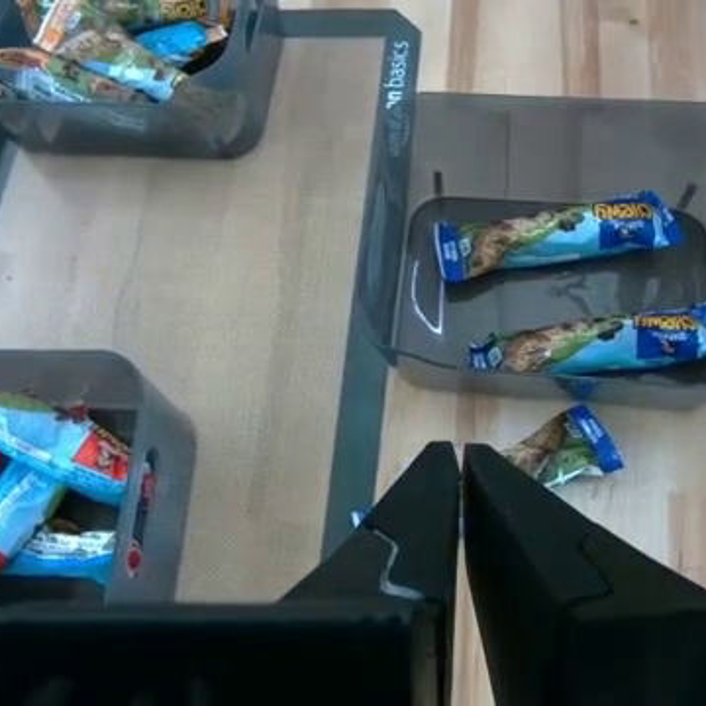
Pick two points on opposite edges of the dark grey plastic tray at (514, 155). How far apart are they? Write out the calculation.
Actual size ≈ 14.8 cm
Edge pixels: (583, 398), (593, 100)
Size in pixels = √((593 − 583)² + (398 − 100)²) = 298 px
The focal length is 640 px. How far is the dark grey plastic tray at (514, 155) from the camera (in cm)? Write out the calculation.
Distance from the camera = focal length × actual size / size in pixels = 640 × 14.8 / 298 = 31.8 cm
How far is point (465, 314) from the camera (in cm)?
36.0
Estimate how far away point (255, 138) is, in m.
0.406
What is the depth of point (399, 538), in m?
0.071
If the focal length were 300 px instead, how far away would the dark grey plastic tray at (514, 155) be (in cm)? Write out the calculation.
Distance from the camera = focal length × actual size / size in pixels = 300 × 14.8 / 298 = 14.9 cm
